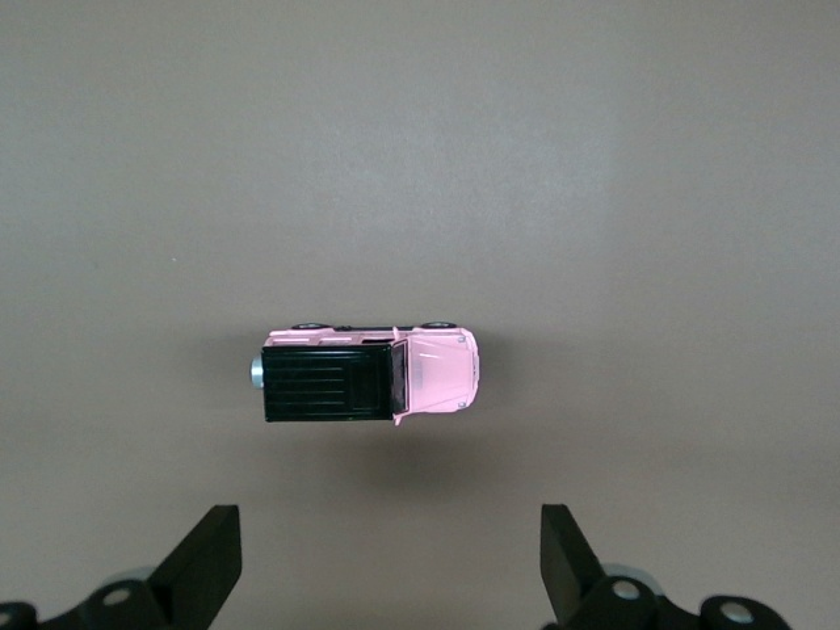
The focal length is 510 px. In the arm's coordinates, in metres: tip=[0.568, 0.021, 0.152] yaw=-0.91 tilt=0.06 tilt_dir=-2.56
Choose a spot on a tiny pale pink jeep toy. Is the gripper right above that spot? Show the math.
Tiny pale pink jeep toy: at (366, 377)
Where the gripper would land: (406, 398)
Error right in the image ≈ -0.020 m
Error up in the image ≈ 0.015 m
Image right, in the arm's axes = (cos(yaw), sin(yaw)) = (cos(-0.91), sin(-0.91)) = (0.614, -0.790)
Image up, in the arm's axes = (-sin(yaw), cos(yaw)) = (0.790, 0.614)
Move = error right × image right + error up × image up = -0.020 × (0.614, -0.790) + 0.015 × (0.790, 0.614) = (0.000, 0.025) m
Target = tip + move = (0.568, 0.021) + (0.000, 0.025) = (0.568, 0.046) m
Distance to move = √(0.000² + 0.025²) = 0.025 m
Lined up (within 0.02 m)? 0.025 ≥ 0.02, so no
